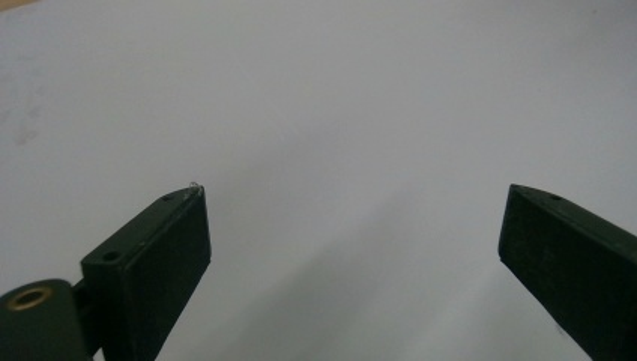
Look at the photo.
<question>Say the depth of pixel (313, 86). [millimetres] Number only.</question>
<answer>219</answer>
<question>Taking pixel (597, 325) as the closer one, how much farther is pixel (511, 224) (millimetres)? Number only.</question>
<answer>24</answer>
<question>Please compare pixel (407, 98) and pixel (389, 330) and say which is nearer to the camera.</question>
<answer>pixel (389, 330)</answer>
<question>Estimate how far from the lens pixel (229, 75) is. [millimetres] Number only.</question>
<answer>227</answer>
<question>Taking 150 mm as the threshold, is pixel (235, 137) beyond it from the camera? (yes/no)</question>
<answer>yes</answer>
